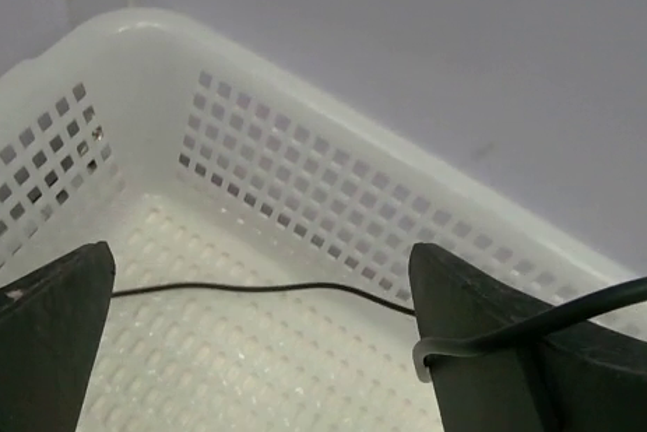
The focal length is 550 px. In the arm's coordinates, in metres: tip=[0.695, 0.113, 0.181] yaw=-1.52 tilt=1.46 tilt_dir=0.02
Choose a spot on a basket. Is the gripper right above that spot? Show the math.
Basket: pixel (148, 137)
Where the gripper would land: (209, 382)
Offset right in the picture ≈ -0.042 m
Offset up in the picture ≈ 0.110 m
Picture right, in the arm's axes = (cos(yaw), sin(yaw)) = (cos(-1.52), sin(-1.52)) = (0.051, -0.999)
Picture up, in the arm's axes = (-sin(yaw), cos(yaw)) = (0.999, 0.051)
Move = offset right × picture right + offset up × picture up = -0.042 × (0.051, -0.999) + 0.110 × (0.999, 0.051) = (0.108, 0.048) m
Target = tip + move = (0.695, 0.113) + (0.108, 0.048) = (0.803, 0.161) m
Distance to move = √(0.108² + 0.048²) = 0.118 m
Lined up (within 0.02 m)? 0.118 ≥ 0.02, so no
